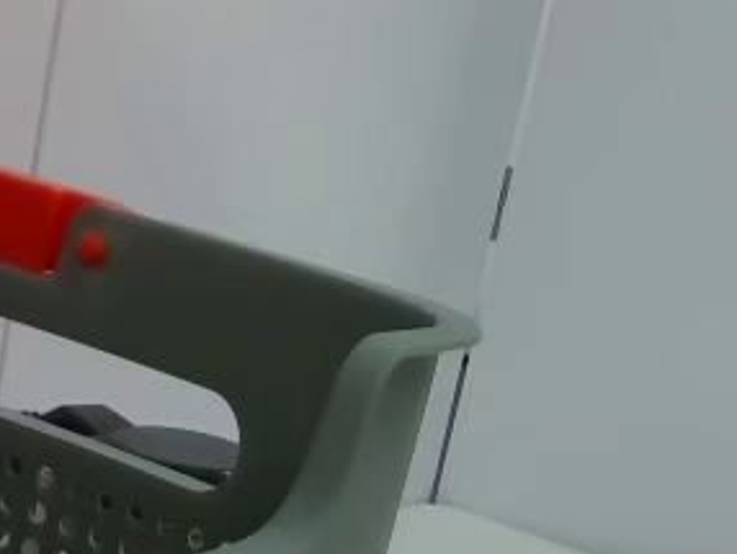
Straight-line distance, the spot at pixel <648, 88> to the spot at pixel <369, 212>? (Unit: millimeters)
193
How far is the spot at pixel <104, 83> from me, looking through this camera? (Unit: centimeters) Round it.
60
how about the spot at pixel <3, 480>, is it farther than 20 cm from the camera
yes
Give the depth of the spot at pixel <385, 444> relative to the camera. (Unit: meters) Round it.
0.31
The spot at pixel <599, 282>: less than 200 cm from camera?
yes
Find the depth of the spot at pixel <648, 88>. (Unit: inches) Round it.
34
